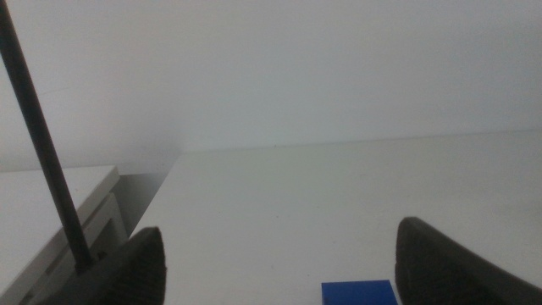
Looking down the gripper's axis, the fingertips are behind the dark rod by 27 centimeters.
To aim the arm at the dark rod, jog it 24 centimeters to the left and 3 centimeters up.
